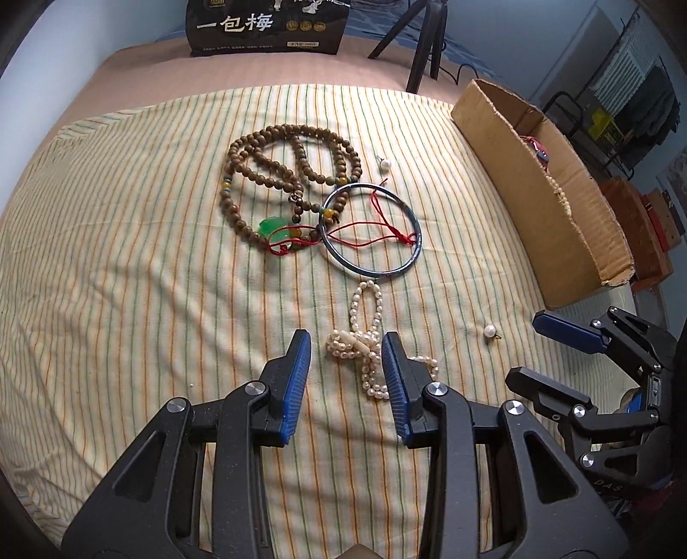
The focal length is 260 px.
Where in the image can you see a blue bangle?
(371, 227)

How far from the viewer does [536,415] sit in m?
0.141

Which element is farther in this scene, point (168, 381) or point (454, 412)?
point (168, 381)

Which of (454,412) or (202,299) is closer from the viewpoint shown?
(454,412)

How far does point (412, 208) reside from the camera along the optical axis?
0.612ft

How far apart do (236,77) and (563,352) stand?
443mm

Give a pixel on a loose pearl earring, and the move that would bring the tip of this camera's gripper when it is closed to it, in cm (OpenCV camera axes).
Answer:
(490, 331), offset (9.8, 0.5, 2.5)

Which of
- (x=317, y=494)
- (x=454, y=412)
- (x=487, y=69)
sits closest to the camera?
(x=454, y=412)

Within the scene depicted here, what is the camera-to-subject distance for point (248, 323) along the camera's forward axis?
0.434ft

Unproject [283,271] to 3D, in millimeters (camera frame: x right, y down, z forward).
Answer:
(-35, 0, 148)

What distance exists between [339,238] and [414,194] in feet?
0.242

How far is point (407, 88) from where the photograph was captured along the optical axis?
0.291m

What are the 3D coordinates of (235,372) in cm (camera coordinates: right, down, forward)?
(-5.6, 5.2, 12.1)

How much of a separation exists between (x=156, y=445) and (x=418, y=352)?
0.447 ft

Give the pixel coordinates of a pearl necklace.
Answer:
(365, 339)

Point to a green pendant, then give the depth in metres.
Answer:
(275, 227), 0.154 metres

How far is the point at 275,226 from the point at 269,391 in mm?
104

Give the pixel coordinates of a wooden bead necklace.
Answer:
(275, 171)

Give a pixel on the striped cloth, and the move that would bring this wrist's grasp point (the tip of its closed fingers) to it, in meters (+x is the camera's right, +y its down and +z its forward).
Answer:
(128, 257), offset (-0.136, -0.043, -0.005)

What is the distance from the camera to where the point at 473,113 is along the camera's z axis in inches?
8.74

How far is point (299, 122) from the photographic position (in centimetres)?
20.4

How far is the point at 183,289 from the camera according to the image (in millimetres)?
129

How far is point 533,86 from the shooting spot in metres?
1.256
